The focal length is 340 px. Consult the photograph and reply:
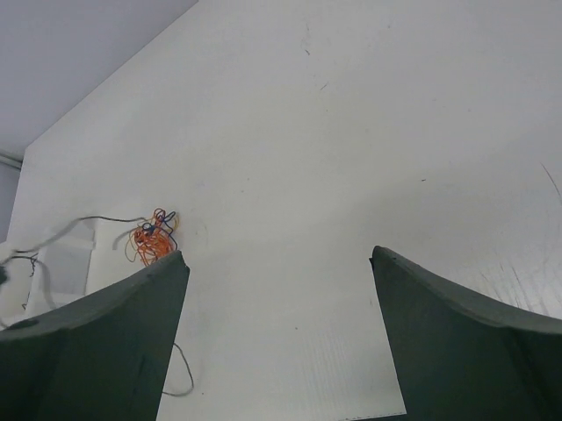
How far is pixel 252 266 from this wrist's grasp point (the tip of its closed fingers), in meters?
0.242

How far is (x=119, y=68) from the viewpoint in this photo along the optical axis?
2.413ft

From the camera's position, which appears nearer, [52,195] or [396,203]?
[396,203]

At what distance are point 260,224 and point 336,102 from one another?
0.165 meters

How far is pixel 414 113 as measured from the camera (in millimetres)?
336

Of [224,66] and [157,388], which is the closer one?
[157,388]

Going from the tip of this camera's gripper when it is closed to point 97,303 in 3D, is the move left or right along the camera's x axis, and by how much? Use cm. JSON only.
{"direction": "left", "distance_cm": 4.7}

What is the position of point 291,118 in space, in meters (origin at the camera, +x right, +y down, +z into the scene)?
(0.011, -0.119, 0.422)

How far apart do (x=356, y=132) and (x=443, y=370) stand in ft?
1.017

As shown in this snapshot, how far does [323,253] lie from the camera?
0.344 metres

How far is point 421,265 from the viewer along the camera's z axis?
29.1 centimetres

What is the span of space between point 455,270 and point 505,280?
0.114 ft

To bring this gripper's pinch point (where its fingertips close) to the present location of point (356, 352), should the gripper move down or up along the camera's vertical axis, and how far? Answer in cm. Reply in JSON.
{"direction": "down", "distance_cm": 10.2}

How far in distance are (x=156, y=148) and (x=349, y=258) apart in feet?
1.275

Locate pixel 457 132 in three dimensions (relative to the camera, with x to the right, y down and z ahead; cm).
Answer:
(15.8, -7.5, 30.8)

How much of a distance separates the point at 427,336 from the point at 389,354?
0.211m

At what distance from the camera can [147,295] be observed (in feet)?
0.347

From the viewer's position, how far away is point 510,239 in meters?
0.261

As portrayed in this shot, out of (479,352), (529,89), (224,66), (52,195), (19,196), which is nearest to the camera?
(479,352)

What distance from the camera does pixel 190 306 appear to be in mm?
418

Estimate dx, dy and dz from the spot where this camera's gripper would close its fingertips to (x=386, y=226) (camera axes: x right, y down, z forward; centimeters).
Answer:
(9.8, -0.7, 16.7)

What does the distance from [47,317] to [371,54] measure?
0.401m

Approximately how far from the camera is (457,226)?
28.4 cm

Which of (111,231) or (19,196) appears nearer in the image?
(111,231)

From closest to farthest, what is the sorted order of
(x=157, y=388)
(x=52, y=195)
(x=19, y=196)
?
(x=157, y=388), (x=52, y=195), (x=19, y=196)

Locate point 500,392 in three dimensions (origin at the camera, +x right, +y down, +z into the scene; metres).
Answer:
(0.042, 0.034, 0.065)

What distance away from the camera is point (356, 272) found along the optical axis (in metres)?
0.320
